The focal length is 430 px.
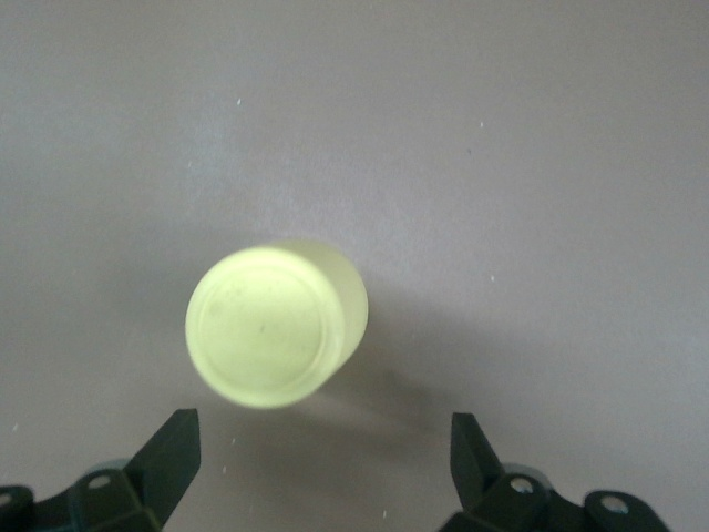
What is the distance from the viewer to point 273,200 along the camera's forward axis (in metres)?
0.228

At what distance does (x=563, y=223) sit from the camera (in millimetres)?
228

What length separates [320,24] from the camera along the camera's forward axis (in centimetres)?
22.9

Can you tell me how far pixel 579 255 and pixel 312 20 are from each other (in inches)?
7.50

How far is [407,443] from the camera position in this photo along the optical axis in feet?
0.742

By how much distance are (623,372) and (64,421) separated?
29.9 cm

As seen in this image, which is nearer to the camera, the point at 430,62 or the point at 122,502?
the point at 122,502

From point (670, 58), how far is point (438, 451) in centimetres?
24.5

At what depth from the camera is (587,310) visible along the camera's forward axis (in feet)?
0.745

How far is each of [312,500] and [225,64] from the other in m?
0.237

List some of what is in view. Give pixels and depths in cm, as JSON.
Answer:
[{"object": "yellow cup", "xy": [275, 324], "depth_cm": 14.3}]

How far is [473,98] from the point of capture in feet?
0.750

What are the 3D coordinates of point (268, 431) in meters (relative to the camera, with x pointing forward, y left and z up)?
(0.227, 0.047, -0.087)

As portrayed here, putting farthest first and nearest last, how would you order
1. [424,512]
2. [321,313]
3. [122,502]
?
1. [424,512]
2. [321,313]
3. [122,502]

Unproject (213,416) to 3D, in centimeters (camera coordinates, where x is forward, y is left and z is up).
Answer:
(22.7, 7.6, -7.9)

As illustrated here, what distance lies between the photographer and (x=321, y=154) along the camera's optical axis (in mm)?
228

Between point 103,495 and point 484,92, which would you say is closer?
point 103,495

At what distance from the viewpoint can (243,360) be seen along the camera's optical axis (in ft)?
0.472
